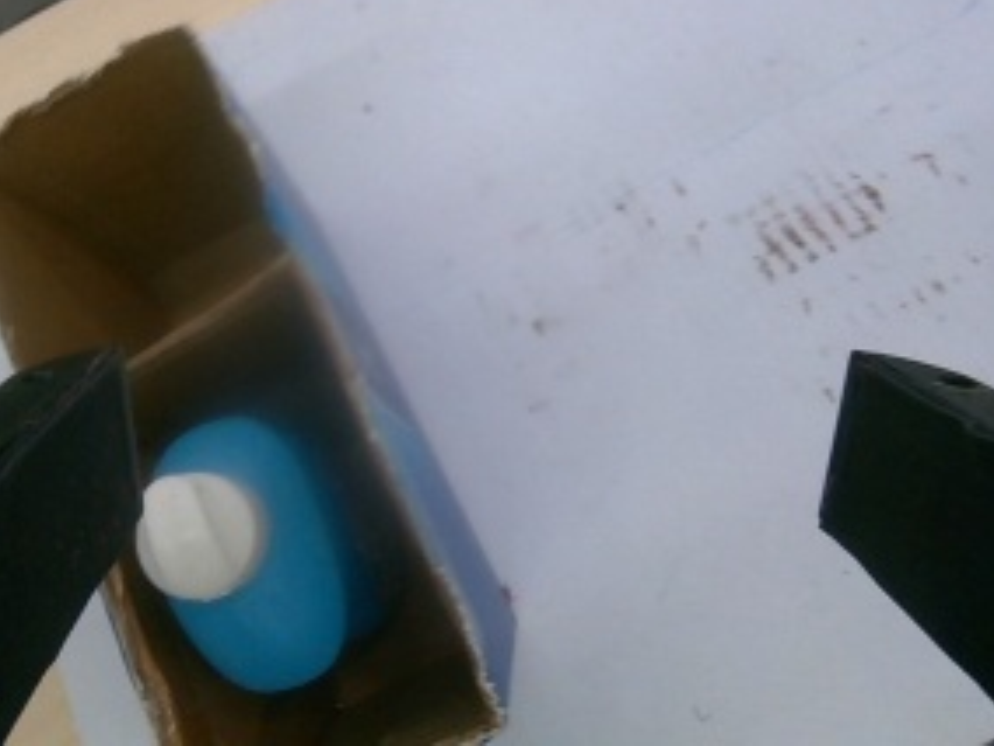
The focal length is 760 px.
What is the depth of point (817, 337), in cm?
37.2
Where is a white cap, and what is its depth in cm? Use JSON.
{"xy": [204, 537], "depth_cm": 21.1}
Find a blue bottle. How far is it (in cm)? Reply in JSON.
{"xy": [264, 583], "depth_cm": 22.1}
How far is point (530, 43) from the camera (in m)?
0.42
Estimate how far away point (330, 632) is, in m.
0.23
